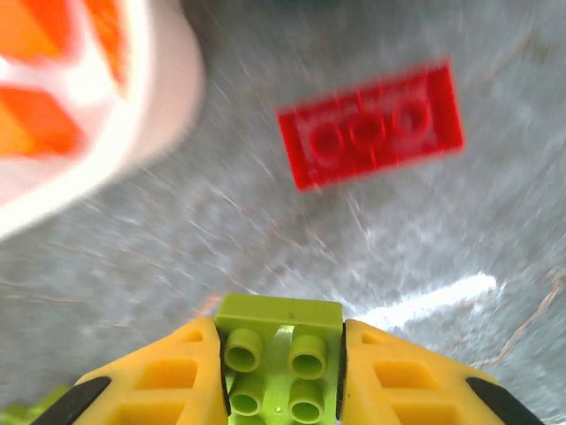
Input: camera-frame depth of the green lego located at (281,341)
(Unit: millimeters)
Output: about 80 mm
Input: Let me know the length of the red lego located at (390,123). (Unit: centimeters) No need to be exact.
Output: about 6 cm
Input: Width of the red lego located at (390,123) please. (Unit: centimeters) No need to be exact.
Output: about 3 cm
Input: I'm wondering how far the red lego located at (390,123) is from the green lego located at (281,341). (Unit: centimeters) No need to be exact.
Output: about 9 cm
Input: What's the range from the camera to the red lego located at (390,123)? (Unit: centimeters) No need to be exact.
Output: about 13 cm
